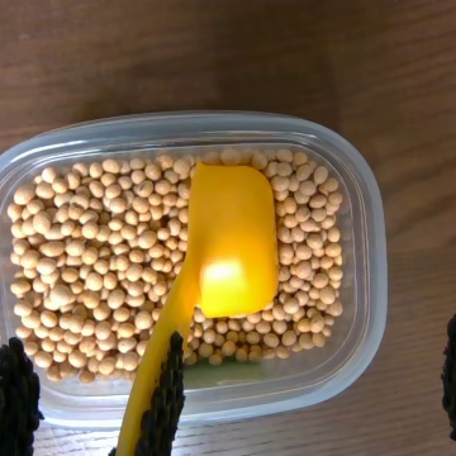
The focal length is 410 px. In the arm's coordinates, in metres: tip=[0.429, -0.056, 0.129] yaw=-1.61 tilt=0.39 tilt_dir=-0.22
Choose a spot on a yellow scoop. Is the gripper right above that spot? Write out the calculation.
Yellow scoop: at (227, 276)
Where the gripper would land: (216, 310)
Offset right in the image ≈ 0.004 m
Offset up in the image ≈ 0.013 m
Image right, in the arm's axes = (cos(yaw), sin(yaw)) = (cos(-1.61), sin(-1.61)) = (-0.039, -0.999)
Image up, in the arm's axes = (-sin(yaw), cos(yaw)) = (0.999, -0.039)
Move = offset right × image right + offset up × image up = 0.004 × (-0.039, -0.999) + 0.013 × (0.999, -0.039) = (0.013, -0.005) m
Goal = tip + move = (0.429, -0.056) + (0.013, -0.005) = (0.442, -0.061) m
Distance to move = √(0.013² + (-0.005)²) = 0.014 m
Lined up (within 0.02 m)? 0.014 < 0.02, so yes
